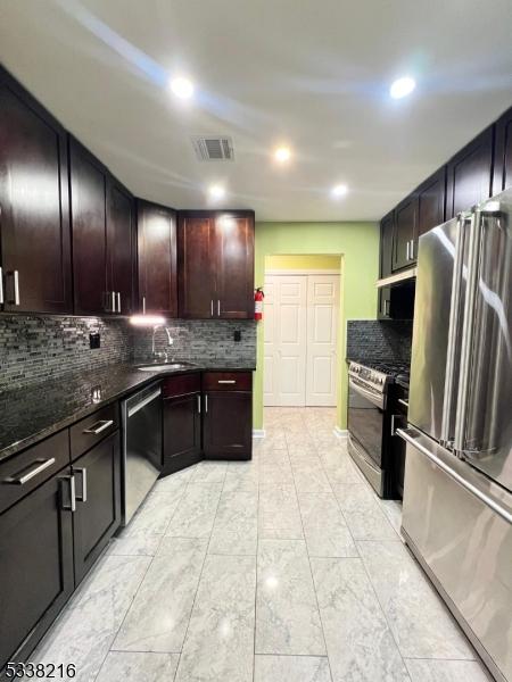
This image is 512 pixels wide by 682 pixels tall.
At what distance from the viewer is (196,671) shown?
1.19 metres

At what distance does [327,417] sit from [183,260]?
2.95 meters

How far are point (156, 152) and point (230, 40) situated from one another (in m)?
0.98

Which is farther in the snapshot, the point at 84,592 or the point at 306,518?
the point at 306,518

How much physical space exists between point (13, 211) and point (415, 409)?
2.27 metres

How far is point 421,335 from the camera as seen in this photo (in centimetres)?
170

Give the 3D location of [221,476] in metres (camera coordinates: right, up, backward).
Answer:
(-0.31, -1.20, -2.72)

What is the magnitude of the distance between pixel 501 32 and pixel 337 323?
384cm

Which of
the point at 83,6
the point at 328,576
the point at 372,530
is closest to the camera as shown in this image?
the point at 83,6

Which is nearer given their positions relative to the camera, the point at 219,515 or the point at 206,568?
the point at 206,568

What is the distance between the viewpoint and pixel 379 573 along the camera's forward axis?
1.67 metres

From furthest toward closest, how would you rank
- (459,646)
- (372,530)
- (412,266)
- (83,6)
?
(412,266) > (372,530) > (459,646) > (83,6)

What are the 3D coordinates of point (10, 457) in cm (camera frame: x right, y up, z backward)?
(-82, -39, -103)

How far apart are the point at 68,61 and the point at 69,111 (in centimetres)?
38

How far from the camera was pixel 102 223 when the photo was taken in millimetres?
2268

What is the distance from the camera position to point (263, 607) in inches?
57.3

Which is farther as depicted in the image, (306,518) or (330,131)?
(306,518)

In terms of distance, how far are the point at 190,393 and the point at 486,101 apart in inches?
108

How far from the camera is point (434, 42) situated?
3.88ft

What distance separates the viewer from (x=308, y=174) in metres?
2.27

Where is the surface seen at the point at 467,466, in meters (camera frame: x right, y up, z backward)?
(0.92, -0.55, -1.33)

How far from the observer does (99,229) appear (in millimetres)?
2219

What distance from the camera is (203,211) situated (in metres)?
3.09
